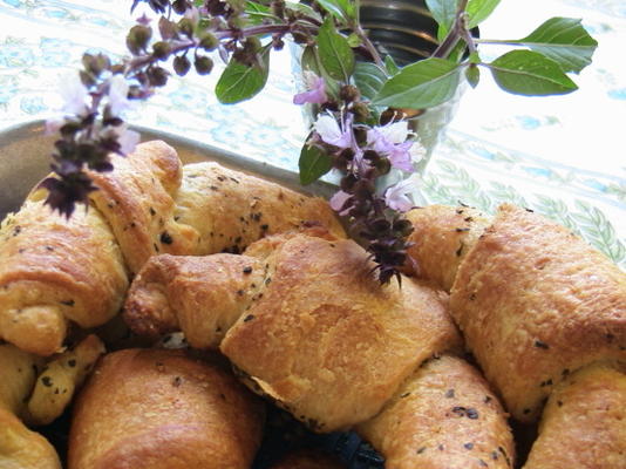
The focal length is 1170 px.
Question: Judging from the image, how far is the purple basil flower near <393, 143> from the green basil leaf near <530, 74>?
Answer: 0.05 meters

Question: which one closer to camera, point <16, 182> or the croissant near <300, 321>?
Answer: The croissant near <300, 321>

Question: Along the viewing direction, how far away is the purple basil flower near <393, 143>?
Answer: 0.32 meters

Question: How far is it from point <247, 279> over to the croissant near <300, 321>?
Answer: 0.02 meters

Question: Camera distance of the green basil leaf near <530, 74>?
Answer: 0.34 meters

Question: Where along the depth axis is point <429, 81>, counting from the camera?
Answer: 0.34 meters

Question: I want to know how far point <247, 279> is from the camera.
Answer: 0.32 meters

